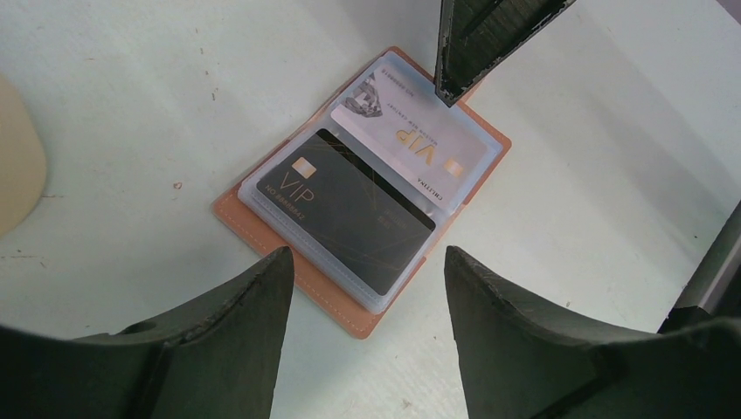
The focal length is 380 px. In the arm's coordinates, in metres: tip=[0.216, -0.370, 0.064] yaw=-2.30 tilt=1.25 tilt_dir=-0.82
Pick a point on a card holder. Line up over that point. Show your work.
Card holder: at (350, 314)
Spot straight below the gripper: (347, 274)
Offset right in the image ≈ 0.005 m
Offset up in the image ≈ -0.019 m
Image right, in the arm's axes = (cos(yaw), sin(yaw)) = (cos(-2.30), sin(-2.30)) = (-0.666, -0.746)
Image up, in the arm's axes = (-sin(yaw), cos(yaw)) = (0.746, -0.666)
Move = offset right · image right + offset up · image up = 0.005 · (-0.666, -0.746) + (-0.019) · (0.746, -0.666) = (-0.018, 0.009) m
Target = tip + move = (0.216, -0.370) + (-0.018, 0.009) = (0.198, -0.361) m
Length of the move = √((-0.018)² + 0.009²) = 0.02012 m
Already lined up (within 0.02 m)? 0.02012 ≥ 0.02, so no
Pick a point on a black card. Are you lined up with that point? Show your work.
Black card: at (325, 188)
Spot straight below the gripper: (347, 274)
Offset right in the image ≈ -0.012 m
Offset up in the image ≈ 0.045 m
Image right, in the arm's axes = (cos(yaw), sin(yaw)) = (cos(-2.30), sin(-2.30)) = (-0.666, -0.746)
Image up, in the arm's axes = (-sin(yaw), cos(yaw)) = (0.746, -0.666)
Move = offset right · image right + offset up · image up = -0.012 · (-0.666, -0.746) + 0.045 · (0.746, -0.666) = (0.042, -0.021) m
Target = tip + move = (0.216, -0.370) + (0.042, -0.021) = (0.258, -0.391) m
Length of the move = √(0.042² + (-0.021)²) = 0.047 m
Lined up (within 0.02 m)? 0.047 ≥ 0.02, so no
